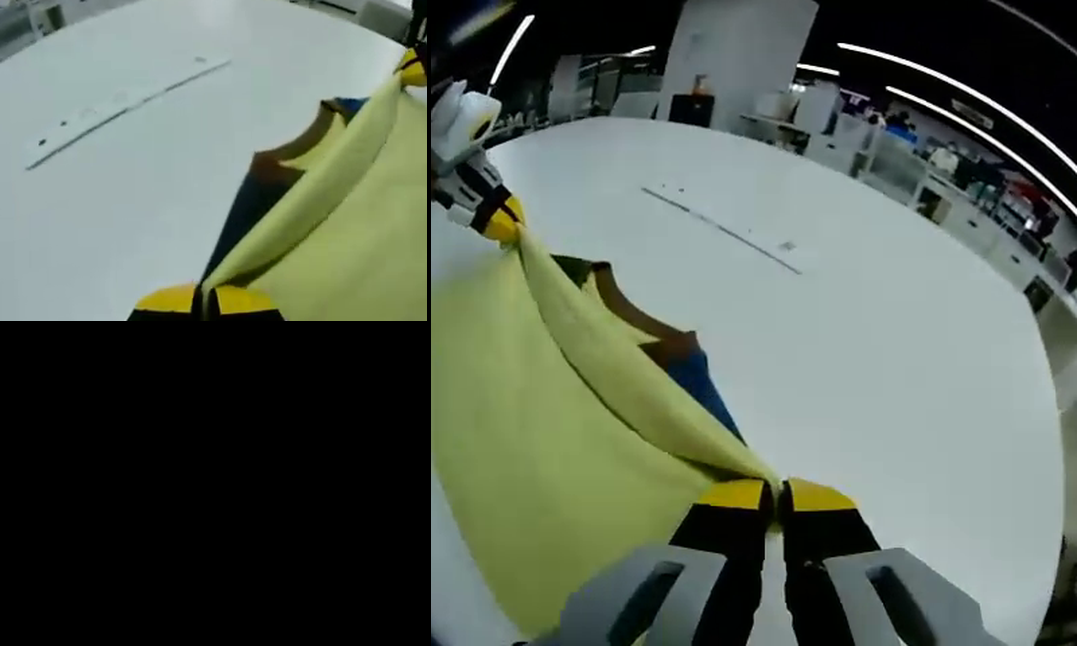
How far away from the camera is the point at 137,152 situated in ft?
0.73

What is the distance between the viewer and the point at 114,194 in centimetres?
19.0

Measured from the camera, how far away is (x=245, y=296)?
0.10 metres

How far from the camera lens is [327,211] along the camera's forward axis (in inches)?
6.47

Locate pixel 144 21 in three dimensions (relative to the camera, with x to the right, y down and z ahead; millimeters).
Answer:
(-156, -326, 517)

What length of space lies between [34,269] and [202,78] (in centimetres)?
27.0

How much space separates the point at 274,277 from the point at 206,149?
122 millimetres

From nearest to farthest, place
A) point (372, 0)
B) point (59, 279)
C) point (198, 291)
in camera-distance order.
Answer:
point (198, 291)
point (59, 279)
point (372, 0)

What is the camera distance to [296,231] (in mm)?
152

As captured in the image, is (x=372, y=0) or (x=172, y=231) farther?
(x=372, y=0)

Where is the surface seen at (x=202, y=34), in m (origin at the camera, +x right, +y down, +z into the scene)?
(-0.019, -0.226, 0.421)

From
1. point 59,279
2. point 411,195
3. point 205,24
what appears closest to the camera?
point 59,279

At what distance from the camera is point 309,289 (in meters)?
0.13

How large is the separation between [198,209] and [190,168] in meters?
0.04

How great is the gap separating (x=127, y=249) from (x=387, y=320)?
7.01 inches

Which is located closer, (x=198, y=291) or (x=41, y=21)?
(x=198, y=291)

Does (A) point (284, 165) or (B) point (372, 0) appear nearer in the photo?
(A) point (284, 165)

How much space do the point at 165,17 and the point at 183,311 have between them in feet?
1.96

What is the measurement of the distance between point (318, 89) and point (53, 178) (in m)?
0.30

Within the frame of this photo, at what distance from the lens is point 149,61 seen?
13.85 inches

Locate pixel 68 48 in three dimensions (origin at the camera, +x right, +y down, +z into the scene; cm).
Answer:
(-30.6, -24.5, 44.7)

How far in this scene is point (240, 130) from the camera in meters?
0.24

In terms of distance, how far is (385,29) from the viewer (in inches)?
61.97
